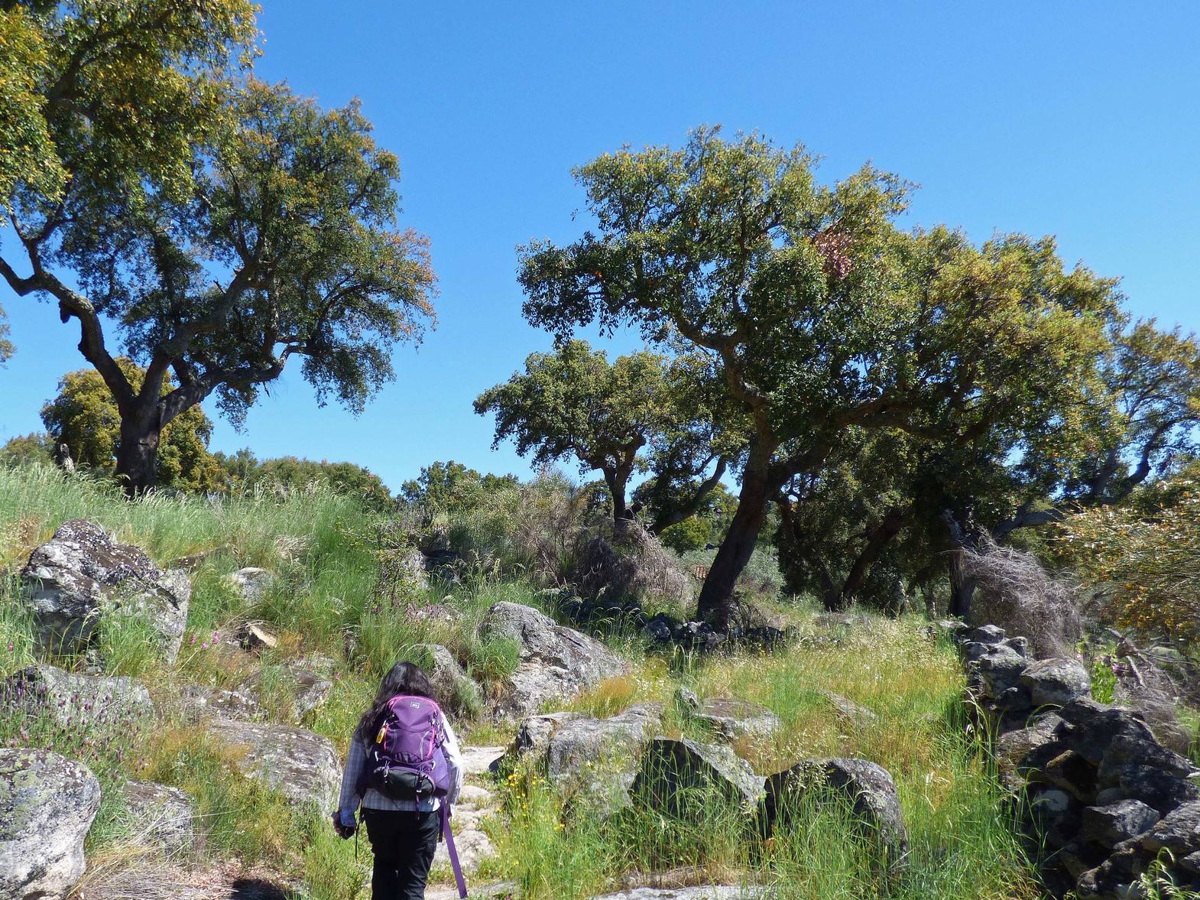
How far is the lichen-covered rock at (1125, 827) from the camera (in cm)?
350.4
